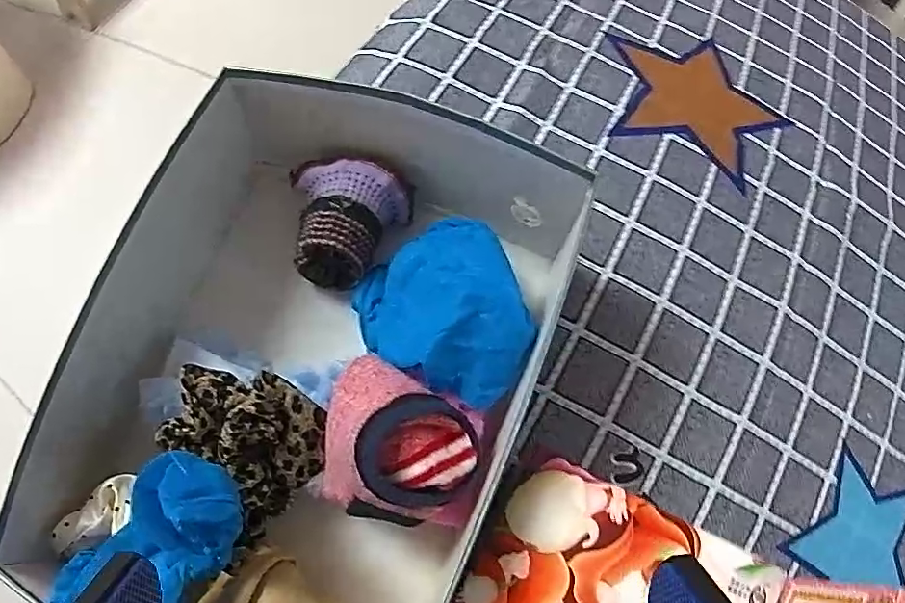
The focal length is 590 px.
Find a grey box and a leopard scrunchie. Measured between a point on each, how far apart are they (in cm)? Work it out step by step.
Grey box: at (90, 345), depth ≈ 25.2 cm
Leopard scrunchie: at (241, 431), depth ≈ 25.8 cm
Gap in the image plane ≈ 8.5 cm
Depth gap = 25.8 - 25.2 = 0.6 cm
Total distance = √(gap in the image plane² + depth gap²) = √(8.5² + 0.6²) = 8.5 cm
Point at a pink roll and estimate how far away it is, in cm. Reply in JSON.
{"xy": [397, 436], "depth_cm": 24.2}
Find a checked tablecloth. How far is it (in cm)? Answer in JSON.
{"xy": [828, 258], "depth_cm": 32.9}
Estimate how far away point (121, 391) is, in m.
0.295
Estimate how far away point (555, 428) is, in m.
0.319
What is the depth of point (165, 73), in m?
1.057
